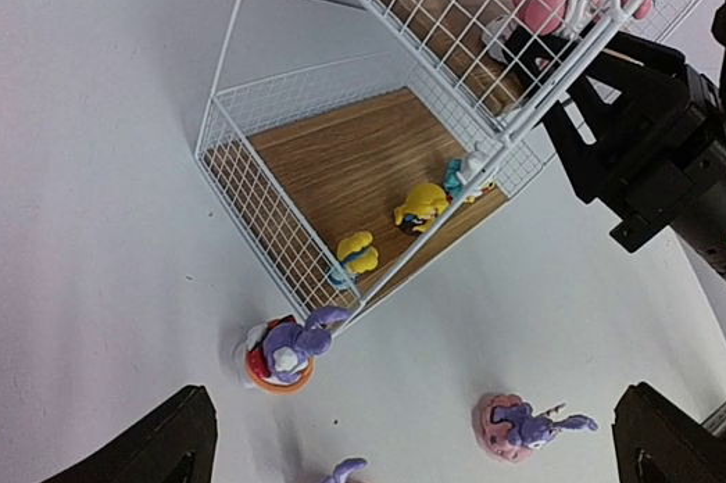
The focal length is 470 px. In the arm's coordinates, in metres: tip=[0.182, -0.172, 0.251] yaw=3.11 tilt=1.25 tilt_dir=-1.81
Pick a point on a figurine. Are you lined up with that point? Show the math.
Figurine: at (425, 204)
Spot straight below the gripper: (220, 478)
Offset right in the image: about 0.117 m
Offset up in the image: about 0.240 m
Image right, in the arm's axes = (cos(yaw), sin(yaw)) = (cos(3.11), sin(3.11)) = (-1.000, 0.032)
Image up, in the arm's axes = (-sin(yaw), cos(yaw)) = (-0.032, -1.000)
Move = offset right * image right + offset up * image up = 0.117 * (-1.000, 0.032) + 0.240 * (-0.032, -1.000) = (-0.125, -0.236) m
Target = tip + move = (0.182, -0.172) + (-0.125, -0.236) = (0.057, -0.408) m
Length of the move = sqrt((-0.125)^2 + (-0.236)^2) = 0.267 m
Lined up (within 0.02 m)? 0.267 >= 0.02, so no
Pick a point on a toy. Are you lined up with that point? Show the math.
Toy: at (511, 433)
Spot straight below the gripper: (220, 478)
Offset right in the image: about 0.214 m
Offset up in the image: about 0.055 m
Image right, in the arm's axes = (cos(yaw), sin(yaw)) = (cos(3.11), sin(3.11)) = (-1.000, 0.032)
Image up, in the arm's axes = (-sin(yaw), cos(yaw)) = (-0.032, -1.000)
Move = offset right * image right + offset up * image up = 0.214 * (-1.000, 0.032) + 0.055 * (-0.032, -1.000) = (-0.216, -0.048) m
Target = tip + move = (0.182, -0.172) + (-0.216, -0.048) = (-0.034, -0.220) m
Length of the move = sqrt((-0.216)^2 + (-0.048)^2) = 0.221 m
Lined up (within 0.02 m)? 0.221 >= 0.02, so no
